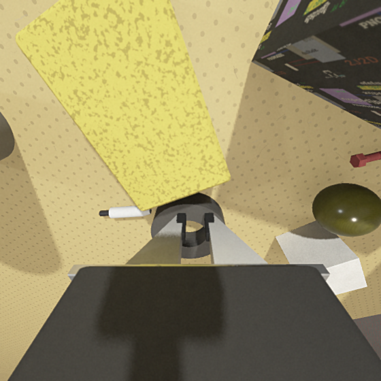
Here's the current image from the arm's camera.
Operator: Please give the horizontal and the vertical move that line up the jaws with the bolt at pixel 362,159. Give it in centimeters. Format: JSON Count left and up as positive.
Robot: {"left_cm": -12, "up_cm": 4}
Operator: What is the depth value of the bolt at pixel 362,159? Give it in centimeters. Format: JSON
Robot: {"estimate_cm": 12}
